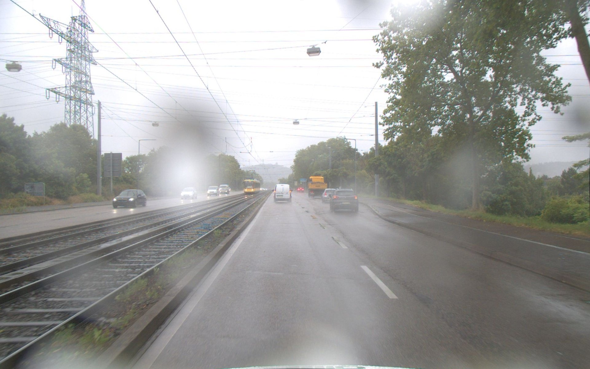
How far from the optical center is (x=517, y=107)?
78.9 ft

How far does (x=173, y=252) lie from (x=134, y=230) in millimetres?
9132

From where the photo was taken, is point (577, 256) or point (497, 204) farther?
point (497, 204)

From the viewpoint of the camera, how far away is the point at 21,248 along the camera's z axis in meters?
14.5

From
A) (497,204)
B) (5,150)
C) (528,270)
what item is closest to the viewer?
(528,270)

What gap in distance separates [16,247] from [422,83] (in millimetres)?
17300

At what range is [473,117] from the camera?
76.9ft

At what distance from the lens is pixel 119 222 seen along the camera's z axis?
24.0m

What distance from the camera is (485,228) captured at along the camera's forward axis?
17.7 metres

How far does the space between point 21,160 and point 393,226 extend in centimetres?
3982

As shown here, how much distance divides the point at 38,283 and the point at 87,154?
6764 cm

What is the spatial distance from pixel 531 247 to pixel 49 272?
35.5ft

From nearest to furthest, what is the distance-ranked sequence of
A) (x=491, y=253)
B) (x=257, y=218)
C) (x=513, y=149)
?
1. (x=491, y=253)
2. (x=513, y=149)
3. (x=257, y=218)

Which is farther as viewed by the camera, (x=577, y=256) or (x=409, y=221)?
(x=409, y=221)

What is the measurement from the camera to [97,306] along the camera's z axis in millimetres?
7383

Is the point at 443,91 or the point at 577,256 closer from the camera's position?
the point at 577,256

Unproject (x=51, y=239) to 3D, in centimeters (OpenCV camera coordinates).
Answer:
(-825, 185, 1650)

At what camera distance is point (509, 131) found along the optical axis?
21210 millimetres

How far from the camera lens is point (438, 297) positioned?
24.2ft

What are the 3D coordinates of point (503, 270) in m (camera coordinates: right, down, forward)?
(4.24, 1.77, 10.36)

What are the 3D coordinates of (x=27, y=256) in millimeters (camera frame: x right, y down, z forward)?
(-7294, 1912, 13278)

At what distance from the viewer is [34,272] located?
10570 millimetres

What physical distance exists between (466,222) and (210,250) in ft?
38.3
